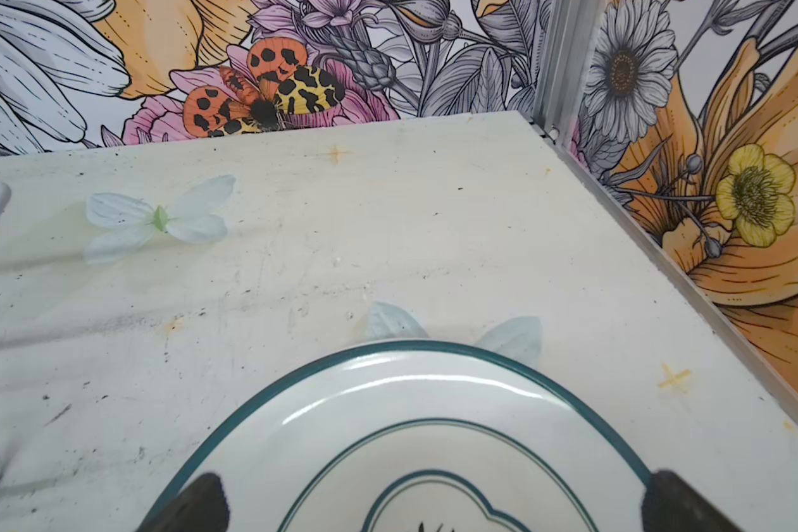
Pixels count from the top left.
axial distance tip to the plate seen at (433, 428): 6.3 centimeters
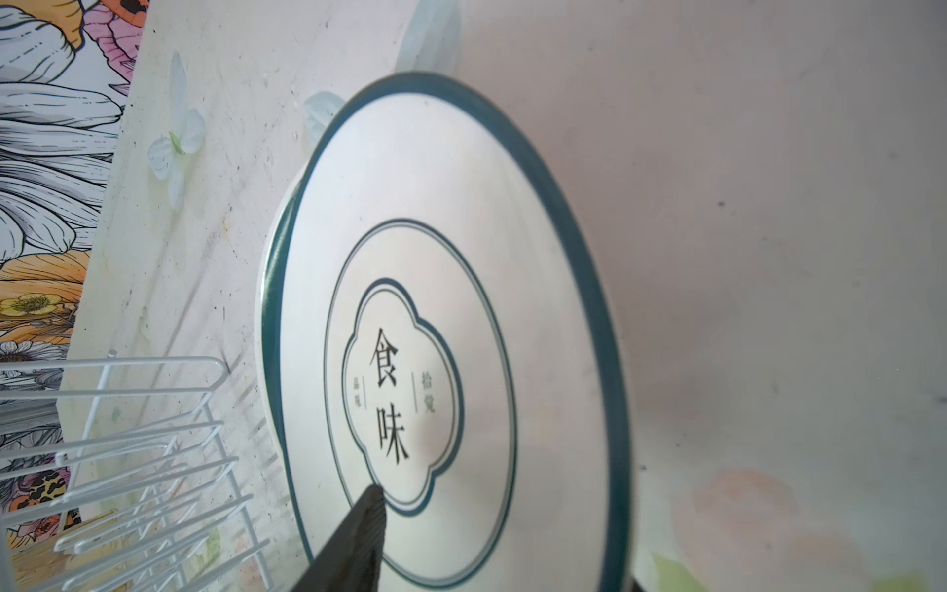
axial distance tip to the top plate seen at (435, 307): 4.5 centimeters
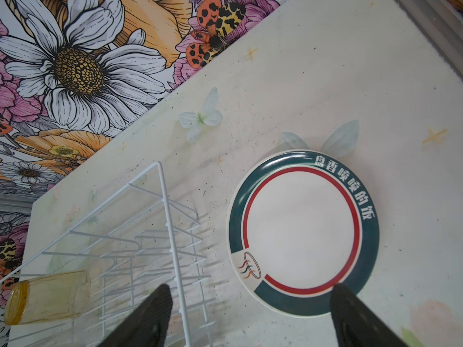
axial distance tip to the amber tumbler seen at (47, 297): 15.8 centimeters
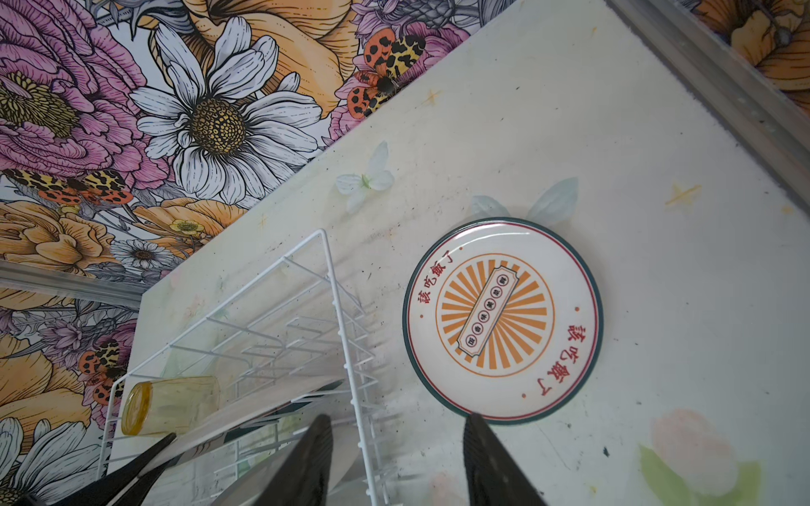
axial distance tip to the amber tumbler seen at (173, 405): 20.8 centimeters
